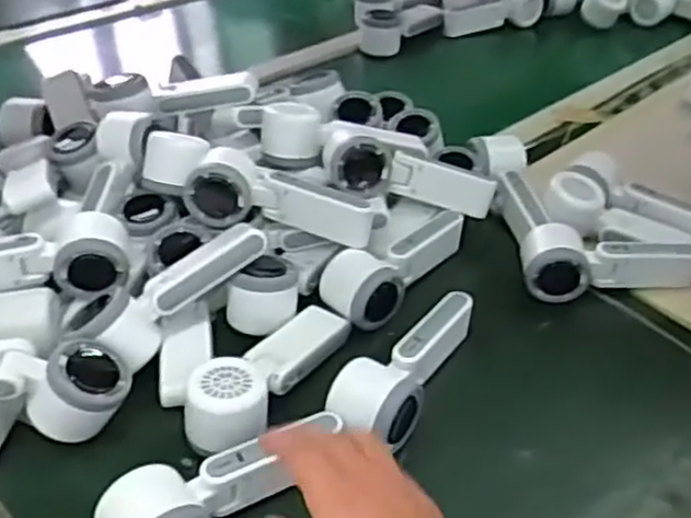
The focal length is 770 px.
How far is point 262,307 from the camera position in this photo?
25.51 inches

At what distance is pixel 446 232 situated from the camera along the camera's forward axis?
731mm

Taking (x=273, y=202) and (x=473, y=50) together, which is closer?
(x=273, y=202)

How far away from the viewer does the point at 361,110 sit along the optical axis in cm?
82.4

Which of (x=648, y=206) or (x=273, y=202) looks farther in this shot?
(x=648, y=206)

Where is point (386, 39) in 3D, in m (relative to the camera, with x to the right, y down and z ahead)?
(0.059, -0.316, 1.116)

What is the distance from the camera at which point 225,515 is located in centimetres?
51.3

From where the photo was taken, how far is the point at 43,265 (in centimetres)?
65.0

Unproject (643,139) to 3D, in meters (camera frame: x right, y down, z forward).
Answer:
(0.363, -0.146, 0.926)

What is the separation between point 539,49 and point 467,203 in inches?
23.83

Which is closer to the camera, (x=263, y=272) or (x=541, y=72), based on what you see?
(x=263, y=272)

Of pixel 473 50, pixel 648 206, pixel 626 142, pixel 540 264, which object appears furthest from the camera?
pixel 473 50

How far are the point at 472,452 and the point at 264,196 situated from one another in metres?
0.281

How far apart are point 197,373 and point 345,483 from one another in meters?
0.189

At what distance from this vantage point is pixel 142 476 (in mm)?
499

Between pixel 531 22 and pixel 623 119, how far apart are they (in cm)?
30.8

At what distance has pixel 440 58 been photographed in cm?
118.3

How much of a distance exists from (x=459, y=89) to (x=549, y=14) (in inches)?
7.44

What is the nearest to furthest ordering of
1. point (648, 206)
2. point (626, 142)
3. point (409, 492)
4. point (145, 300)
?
point (409, 492), point (145, 300), point (648, 206), point (626, 142)

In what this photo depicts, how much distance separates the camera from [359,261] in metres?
0.662

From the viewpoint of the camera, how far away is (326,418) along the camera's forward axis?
0.545 m

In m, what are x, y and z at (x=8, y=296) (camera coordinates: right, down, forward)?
(-0.262, 0.029, 0.619)

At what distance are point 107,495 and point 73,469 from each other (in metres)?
0.085
